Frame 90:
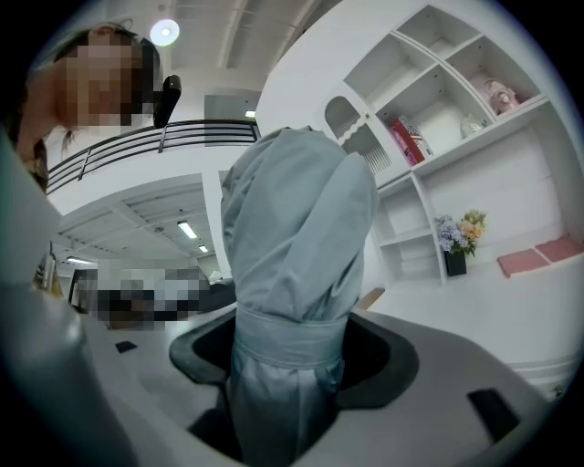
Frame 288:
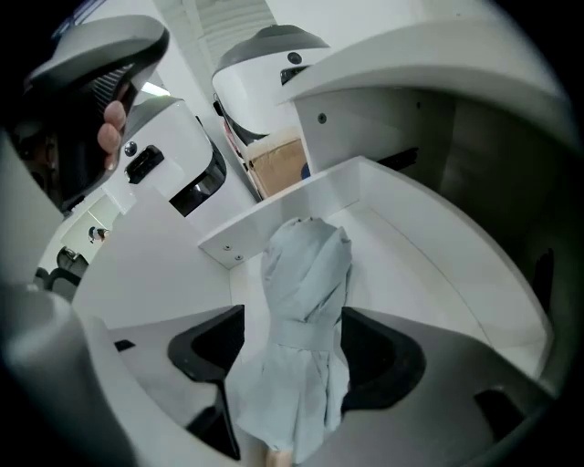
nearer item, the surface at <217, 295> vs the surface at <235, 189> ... the surface at <217, 295>
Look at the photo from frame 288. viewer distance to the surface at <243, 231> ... 19.8 centimeters
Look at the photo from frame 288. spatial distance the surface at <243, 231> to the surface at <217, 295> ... 10.3 centimeters
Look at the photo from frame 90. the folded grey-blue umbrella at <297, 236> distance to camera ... 7.0 centimeters
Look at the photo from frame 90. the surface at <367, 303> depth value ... 69.9 centimeters
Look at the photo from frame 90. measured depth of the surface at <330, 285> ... 7.0 centimeters
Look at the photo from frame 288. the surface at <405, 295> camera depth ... 12.8 centimeters
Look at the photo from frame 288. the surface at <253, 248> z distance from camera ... 22.7 centimeters
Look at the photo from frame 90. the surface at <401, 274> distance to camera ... 67.0 centimeters
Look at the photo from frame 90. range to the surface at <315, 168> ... 7.4 centimeters
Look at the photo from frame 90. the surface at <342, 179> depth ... 7.2 centimeters
